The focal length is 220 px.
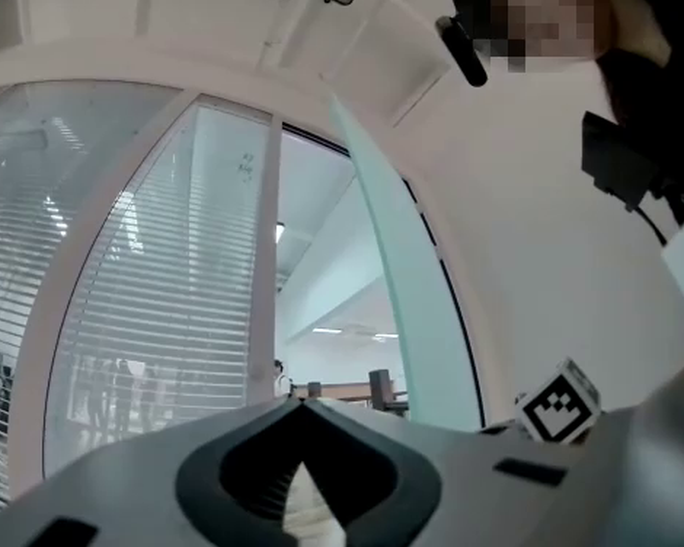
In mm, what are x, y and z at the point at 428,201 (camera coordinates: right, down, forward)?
(600, -495, 1474)

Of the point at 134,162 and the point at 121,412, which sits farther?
the point at 134,162

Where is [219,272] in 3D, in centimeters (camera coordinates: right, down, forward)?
(-28.8, -0.5, 46.4)

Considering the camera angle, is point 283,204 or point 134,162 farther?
point 283,204

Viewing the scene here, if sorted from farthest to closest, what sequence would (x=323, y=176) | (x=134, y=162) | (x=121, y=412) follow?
(x=323, y=176) → (x=134, y=162) → (x=121, y=412)

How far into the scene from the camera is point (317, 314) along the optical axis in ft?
10.214

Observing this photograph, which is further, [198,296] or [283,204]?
[283,204]

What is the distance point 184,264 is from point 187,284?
0.054 metres

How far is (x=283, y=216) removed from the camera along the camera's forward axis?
127.06 inches

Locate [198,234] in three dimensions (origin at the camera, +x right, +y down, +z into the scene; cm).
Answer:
(-35.5, -10.4, 47.6)

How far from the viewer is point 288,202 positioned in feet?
10.089

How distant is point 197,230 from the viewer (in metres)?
0.479

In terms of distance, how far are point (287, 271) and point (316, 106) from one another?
129.57 inches

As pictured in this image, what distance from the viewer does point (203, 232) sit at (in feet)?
1.594

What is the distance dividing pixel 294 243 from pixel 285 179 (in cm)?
120.4

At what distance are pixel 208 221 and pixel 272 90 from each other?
1.229 metres

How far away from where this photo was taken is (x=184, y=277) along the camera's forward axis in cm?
41.0

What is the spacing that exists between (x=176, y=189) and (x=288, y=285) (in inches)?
149.85

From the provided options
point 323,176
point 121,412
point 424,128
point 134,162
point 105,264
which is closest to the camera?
point 121,412

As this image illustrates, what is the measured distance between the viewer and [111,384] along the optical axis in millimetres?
232

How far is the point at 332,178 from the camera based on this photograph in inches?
113.21

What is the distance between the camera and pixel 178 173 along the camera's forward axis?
1.697 ft

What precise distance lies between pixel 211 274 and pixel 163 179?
1.130 ft
